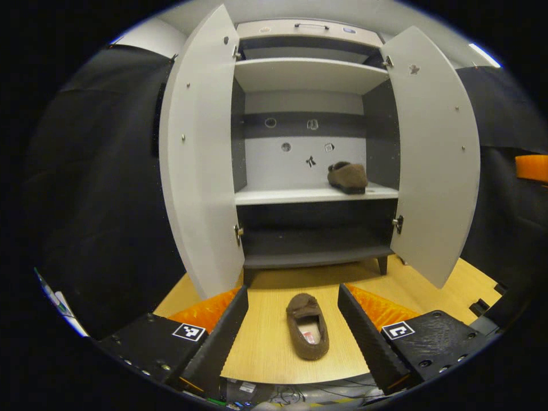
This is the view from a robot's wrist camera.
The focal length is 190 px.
**Question:** Along the viewing direction, how far away is the spot at pixel (442,166)? In centimetres, please. Number only.
**Answer:** 23.8

**Question:** From the spot at pixel (400,230), how far is the spot at pixel (152,198)? In centimetres, please. Number only.
**Answer:** 118.5

**Question:** Report the depth value at the spot at pixel (292,228). In centimetres, please. Number only.
**Answer:** 63.5

**Question:** What's the distance to the spot at pixel (139,239) from the camera position? In centimetres, please. Number only.
**Answer:** 80.6

**Question:** Measure the spot at pixel (159,185) to the spot at pixel (292,228), straight line. In centimetres, please. Number only.
**Answer:** 87.5

**Question:** camera to the spot at pixel (163,234) distance pls
In centimetres, please. Number only.
**Answer:** 99.9

**Question:** Tell me how far into the scene the spot at pixel (159,185) sits, measured from the camera. In centimetres, please. Number only.
**Answer:** 96.4

